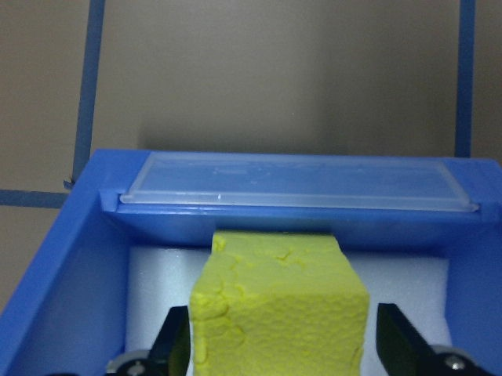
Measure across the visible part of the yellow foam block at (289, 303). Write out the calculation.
True size ≈ 6.0 cm
Edges: (190, 303), (369, 303)
Apparent size = 369 - 190 = 179 px
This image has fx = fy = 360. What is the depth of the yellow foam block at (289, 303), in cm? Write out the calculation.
Distance = focal length × true size / apparent size = 360 × 6.0 / 179 = 12.1 cm
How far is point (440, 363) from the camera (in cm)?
10.5
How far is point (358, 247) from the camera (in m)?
0.191
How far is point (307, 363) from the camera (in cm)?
12.6
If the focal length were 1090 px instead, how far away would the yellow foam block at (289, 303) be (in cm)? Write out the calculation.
Distance = focal length × true size / apparent size = 1090 × 6.0 / 179 = 36.5 cm
